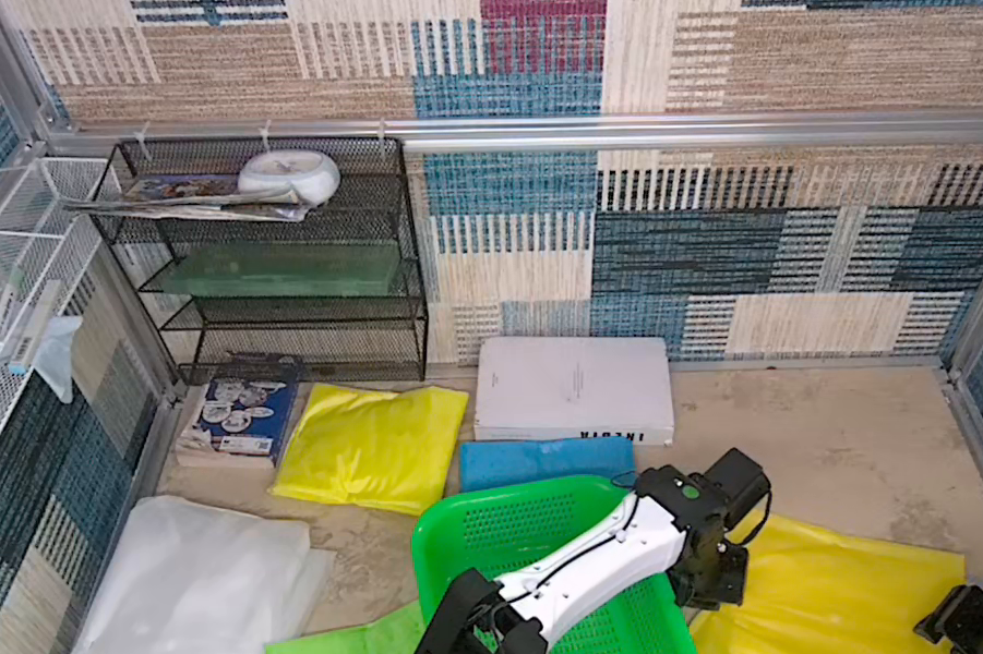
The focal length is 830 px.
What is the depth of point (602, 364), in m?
1.20
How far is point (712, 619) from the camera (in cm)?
96.6
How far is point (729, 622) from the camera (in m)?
0.95
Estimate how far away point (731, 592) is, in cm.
88.7
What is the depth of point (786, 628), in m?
0.94
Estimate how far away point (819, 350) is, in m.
1.26
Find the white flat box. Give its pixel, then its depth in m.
(527, 387), 1.161 m
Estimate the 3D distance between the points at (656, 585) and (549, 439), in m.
0.31
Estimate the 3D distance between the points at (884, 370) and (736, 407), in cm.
25.2
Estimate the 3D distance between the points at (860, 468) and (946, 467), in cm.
12.2
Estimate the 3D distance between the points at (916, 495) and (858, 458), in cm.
8.8
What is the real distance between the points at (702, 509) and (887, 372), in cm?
64.9
